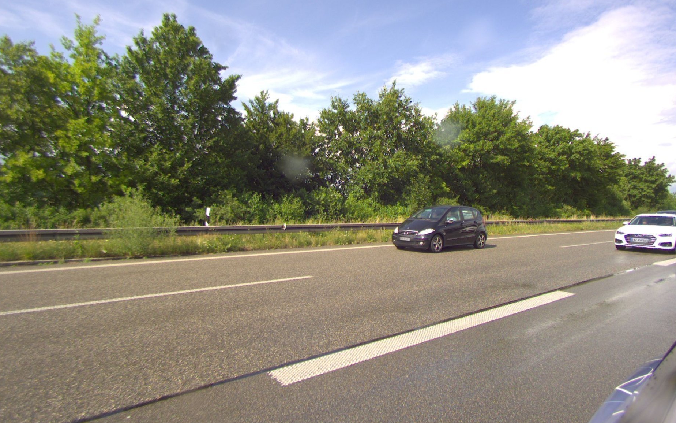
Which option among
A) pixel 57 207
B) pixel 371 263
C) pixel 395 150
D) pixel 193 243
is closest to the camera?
pixel 371 263

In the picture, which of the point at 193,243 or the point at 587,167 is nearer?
the point at 193,243

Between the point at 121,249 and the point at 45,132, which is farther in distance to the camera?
the point at 45,132

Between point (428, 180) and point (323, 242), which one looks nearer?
point (323, 242)

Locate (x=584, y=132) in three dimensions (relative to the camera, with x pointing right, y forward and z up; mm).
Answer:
(23675, 34948, 7287)

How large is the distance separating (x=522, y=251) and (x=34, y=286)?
12959 millimetres

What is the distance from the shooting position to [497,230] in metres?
21.6

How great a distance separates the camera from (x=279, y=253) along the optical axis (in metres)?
11.1

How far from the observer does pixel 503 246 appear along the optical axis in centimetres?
1380

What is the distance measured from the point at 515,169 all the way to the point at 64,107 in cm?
2991

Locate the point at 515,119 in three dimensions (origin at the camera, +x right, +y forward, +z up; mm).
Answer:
(12970, 26526, 6423)

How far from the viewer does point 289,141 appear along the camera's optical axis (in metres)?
20.3

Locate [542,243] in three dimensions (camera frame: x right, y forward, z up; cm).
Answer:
(846, 1509, -127)

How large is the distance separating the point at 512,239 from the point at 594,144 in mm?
24500

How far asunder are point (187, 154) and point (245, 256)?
6934 millimetres

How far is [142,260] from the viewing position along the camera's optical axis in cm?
937

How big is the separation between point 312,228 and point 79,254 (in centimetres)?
765

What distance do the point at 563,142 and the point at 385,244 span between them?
28.1 metres

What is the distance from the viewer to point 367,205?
21279mm

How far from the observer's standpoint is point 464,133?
25.0 meters

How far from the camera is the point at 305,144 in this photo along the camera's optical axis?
68.3ft

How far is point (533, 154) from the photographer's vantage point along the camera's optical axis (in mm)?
28713

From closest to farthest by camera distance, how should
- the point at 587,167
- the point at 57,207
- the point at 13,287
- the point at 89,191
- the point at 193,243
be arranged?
the point at 13,287 < the point at 193,243 < the point at 57,207 < the point at 89,191 < the point at 587,167
